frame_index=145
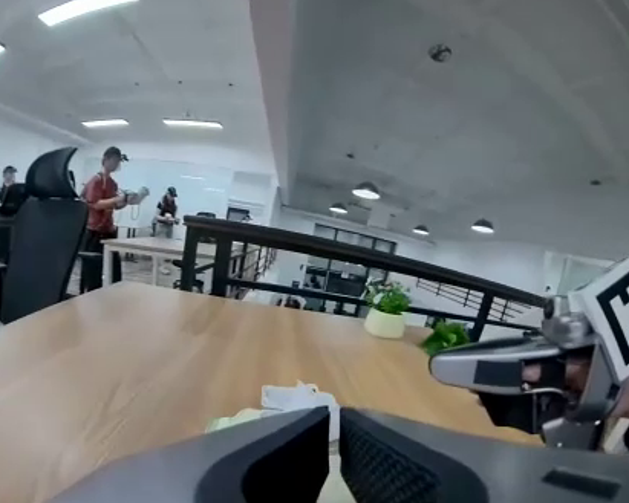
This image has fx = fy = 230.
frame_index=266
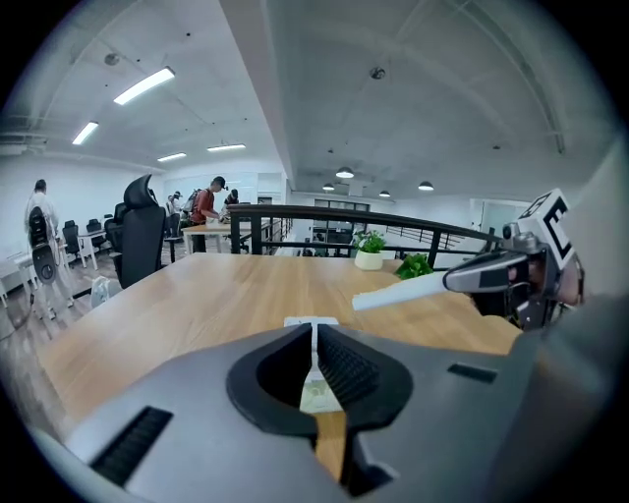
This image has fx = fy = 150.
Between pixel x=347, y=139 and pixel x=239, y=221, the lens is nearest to pixel x=239, y=221.
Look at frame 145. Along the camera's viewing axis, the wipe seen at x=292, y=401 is 0.22 meters out.
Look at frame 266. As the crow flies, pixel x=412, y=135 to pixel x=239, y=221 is 4.73 meters.
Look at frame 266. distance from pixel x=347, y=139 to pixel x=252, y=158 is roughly 3.08 meters
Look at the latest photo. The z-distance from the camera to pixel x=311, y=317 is 0.25 meters.
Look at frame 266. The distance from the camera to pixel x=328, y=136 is 3.71 meters.
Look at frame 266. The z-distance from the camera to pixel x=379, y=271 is 0.63 meters.
